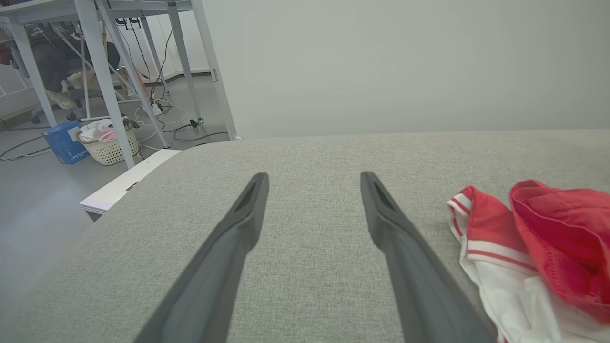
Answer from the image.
If you measured from the camera, would the point at 414,153 or the garment located at 529,248 be closer?
garment located at 529,248
How much further away from here is the point at 155,41 than the white basket located at 107,145? Report lengths in millimetres.
1208
Please compute the straight-line distance between the garment located at 529,248 and the white basket located at 107,145. Report lengths in millimetres.
1502
Which is the more distant of the point at 246,64 and the point at 254,293?
point at 246,64
What is the depth value of the point at 511,43? Report lengths in millimetres.
501
